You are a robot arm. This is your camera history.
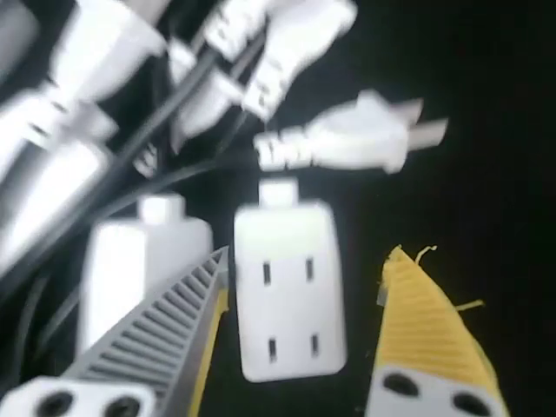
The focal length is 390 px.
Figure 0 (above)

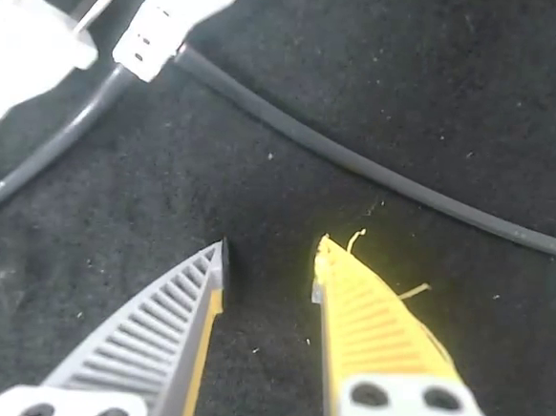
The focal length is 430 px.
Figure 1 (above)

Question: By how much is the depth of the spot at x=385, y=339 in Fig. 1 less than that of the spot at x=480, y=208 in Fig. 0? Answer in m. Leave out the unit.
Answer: 0.044

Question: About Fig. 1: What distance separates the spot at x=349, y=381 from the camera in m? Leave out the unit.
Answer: 0.078

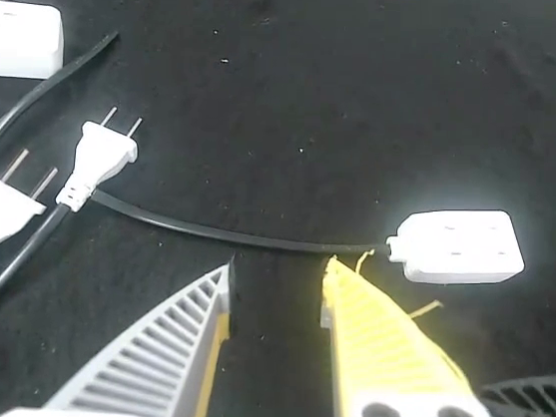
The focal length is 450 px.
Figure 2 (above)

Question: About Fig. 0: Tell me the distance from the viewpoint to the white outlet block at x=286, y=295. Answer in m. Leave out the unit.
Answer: 0.114

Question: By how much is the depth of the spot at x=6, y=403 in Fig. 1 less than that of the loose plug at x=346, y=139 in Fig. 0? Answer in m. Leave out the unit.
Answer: 0.047

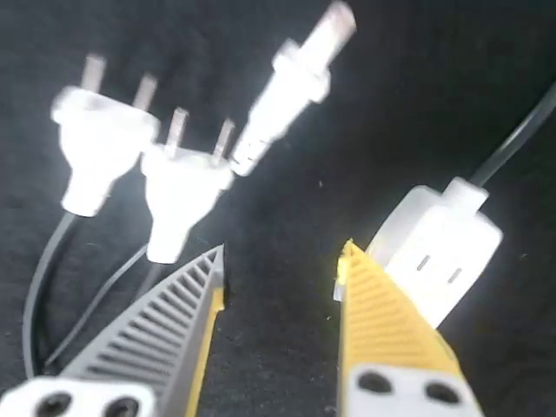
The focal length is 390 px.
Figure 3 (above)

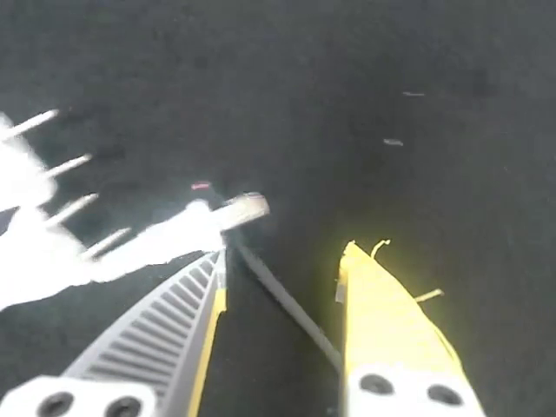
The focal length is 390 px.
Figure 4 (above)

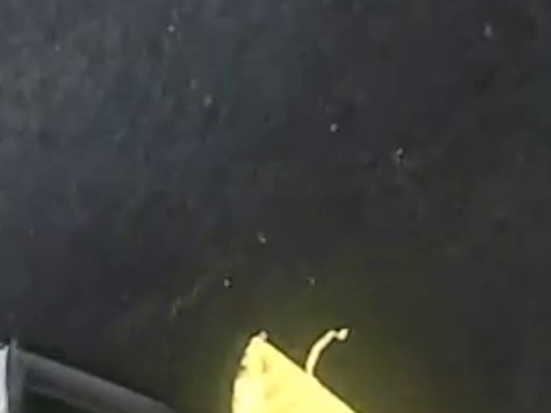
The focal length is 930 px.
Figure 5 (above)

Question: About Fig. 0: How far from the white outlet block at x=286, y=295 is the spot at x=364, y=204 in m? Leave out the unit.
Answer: 0.042

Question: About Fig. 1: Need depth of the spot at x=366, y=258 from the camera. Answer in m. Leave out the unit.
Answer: 0.131

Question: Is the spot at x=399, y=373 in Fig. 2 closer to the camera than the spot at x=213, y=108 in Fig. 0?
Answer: Yes

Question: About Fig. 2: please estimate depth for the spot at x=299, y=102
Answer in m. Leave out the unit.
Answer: 0.248

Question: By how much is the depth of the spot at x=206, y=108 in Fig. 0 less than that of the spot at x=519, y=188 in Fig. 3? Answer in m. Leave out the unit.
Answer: 0.021

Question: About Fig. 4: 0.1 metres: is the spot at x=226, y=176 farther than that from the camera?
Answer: Yes

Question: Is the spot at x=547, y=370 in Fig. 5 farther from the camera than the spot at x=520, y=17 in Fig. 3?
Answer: Yes

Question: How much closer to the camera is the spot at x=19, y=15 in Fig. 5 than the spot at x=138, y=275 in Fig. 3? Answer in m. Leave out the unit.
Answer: 0.029

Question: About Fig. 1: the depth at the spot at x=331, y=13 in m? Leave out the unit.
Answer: 0.113

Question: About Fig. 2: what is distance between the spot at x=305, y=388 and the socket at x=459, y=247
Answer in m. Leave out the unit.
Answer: 0.091

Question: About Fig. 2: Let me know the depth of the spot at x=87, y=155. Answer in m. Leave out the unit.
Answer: 0.192

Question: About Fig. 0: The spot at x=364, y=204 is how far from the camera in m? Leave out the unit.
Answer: 0.132

